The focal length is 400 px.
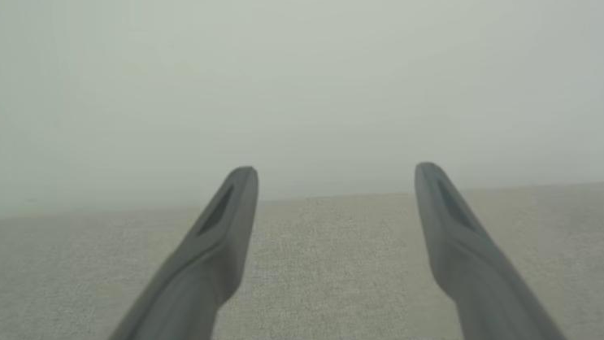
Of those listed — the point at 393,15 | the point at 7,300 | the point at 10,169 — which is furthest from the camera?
the point at 10,169

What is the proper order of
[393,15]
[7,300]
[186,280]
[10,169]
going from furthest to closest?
[10,169], [393,15], [7,300], [186,280]

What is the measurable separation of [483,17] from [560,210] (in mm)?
281

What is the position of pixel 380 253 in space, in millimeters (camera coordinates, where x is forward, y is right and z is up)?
(342, 67, -71)

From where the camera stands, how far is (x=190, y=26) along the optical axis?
498mm

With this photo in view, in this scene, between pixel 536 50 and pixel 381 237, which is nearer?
pixel 381 237

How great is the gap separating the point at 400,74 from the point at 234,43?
223 millimetres

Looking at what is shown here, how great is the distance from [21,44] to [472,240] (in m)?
0.578

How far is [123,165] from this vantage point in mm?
572

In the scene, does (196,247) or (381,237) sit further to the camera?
(381,237)

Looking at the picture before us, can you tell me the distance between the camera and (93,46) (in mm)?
503

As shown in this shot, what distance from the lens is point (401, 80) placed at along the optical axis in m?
0.544

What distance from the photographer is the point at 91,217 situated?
1.403ft

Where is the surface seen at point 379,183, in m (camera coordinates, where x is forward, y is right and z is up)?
(0.611, 0.119, -0.020)

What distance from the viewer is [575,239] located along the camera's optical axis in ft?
1.144

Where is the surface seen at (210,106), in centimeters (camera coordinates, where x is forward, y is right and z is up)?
(54.3, -11.9, 8.5)

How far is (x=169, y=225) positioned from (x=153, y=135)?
0.193 metres

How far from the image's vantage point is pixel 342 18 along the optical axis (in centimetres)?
50.3

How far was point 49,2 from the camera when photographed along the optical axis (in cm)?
47.9

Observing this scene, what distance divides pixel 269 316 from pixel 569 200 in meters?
0.353

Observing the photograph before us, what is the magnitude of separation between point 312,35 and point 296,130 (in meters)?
0.131

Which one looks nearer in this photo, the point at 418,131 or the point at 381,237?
the point at 381,237

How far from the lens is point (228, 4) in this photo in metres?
0.489
